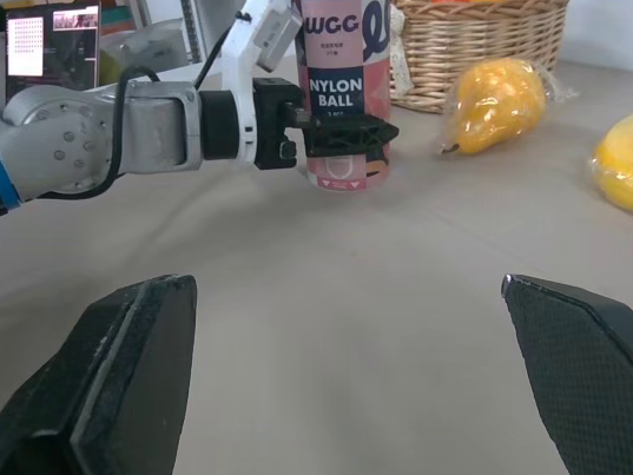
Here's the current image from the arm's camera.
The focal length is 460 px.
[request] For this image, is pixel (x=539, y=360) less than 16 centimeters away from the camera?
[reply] Yes
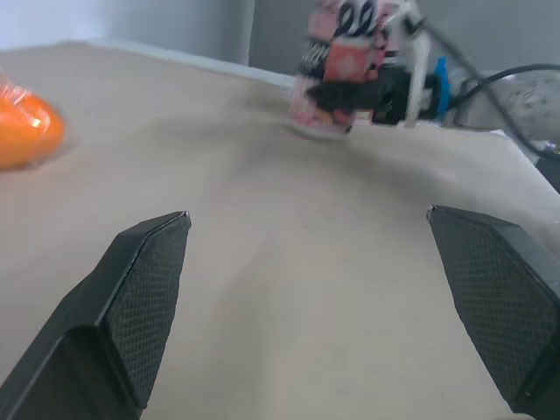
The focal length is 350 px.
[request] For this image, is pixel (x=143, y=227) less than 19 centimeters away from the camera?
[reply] Yes
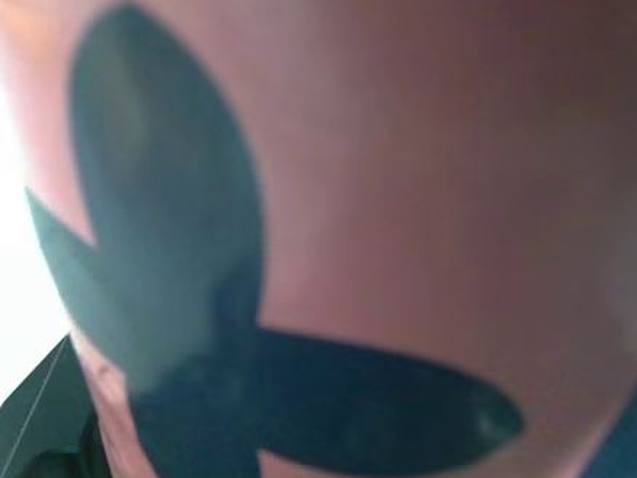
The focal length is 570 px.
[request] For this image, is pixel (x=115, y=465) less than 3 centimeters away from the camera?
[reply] No
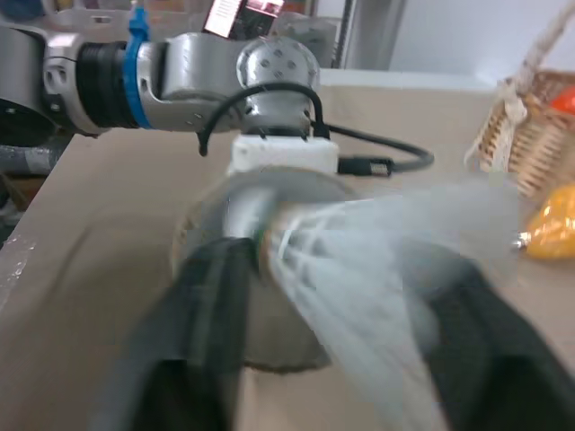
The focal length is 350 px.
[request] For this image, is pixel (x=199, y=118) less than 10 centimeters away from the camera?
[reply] No
